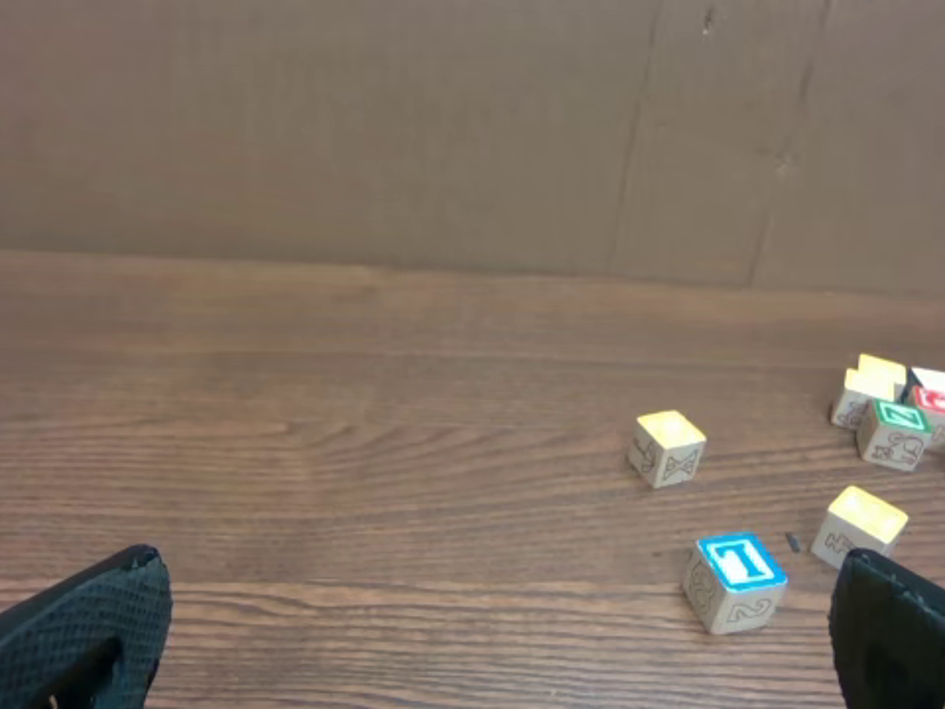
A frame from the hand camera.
The true width of the block @ (733, 580) is 5 cm.
The depth of the block @ (733, 580) is 28 cm.
